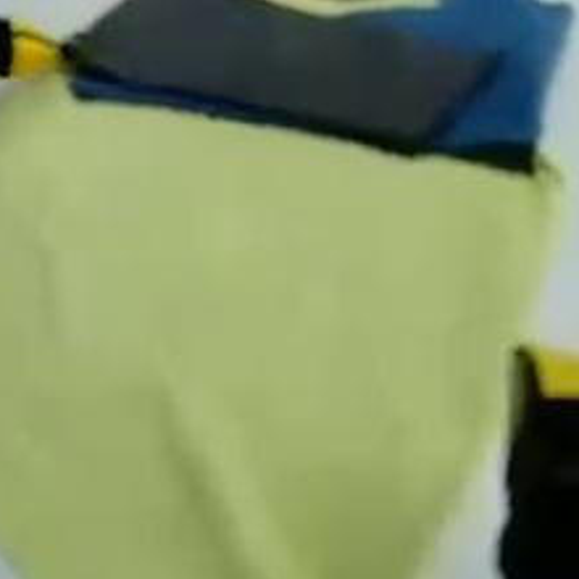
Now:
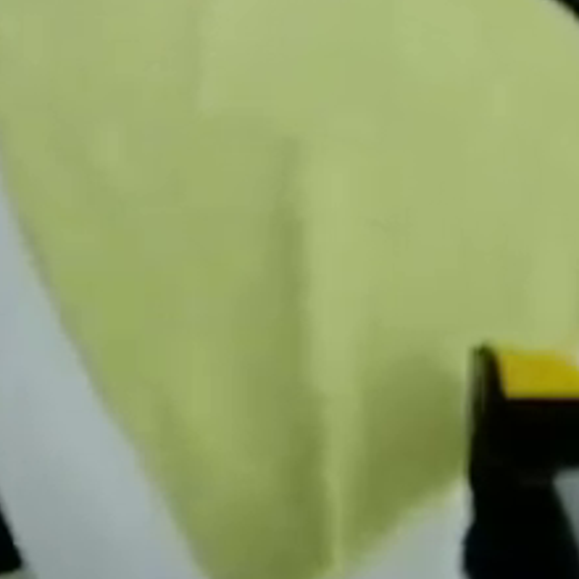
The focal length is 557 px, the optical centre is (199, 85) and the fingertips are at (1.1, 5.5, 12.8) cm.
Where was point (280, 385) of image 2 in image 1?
[224, 573]
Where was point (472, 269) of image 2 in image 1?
[346, 422]
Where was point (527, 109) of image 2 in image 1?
[350, 263]
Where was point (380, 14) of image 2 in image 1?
[195, 238]
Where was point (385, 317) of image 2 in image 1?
[287, 490]
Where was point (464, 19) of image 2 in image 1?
[270, 207]
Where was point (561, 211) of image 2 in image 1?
[411, 337]
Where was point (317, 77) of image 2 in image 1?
[161, 323]
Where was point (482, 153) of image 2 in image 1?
[322, 323]
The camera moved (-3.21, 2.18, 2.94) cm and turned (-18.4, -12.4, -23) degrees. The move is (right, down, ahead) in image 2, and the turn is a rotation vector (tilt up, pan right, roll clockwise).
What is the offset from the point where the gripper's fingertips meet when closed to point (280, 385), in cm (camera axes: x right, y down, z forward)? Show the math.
Match in image 1: (224, 573)
Lens distortion: too large to triangulate
Depth: about 12.8 cm
Right of the camera: about 2.1 cm
Down from the camera: about 7.8 cm
Offset = (right, down, depth) - fingertips = (2.1, 7.8, 12.8) - (1.1, 5.5, 12.8) = (1.0, 2.3, 0.0) cm
Is that point where the fingertips would close? no
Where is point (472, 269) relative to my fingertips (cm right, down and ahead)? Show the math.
Match in image 1: (346, 422)
Lens distortion: too large to triangulate
Depth: about 13.7 cm
Right of the camera: about 7.7 cm
Down from the camera: about 5.2 cm
Offset = (right, down, depth) - fingertips = (7.7, 5.2, 13.7) - (1.1, 5.5, 12.8) = (6.6, -0.3, 0.9) cm
Is that point where the fingertips would close? no
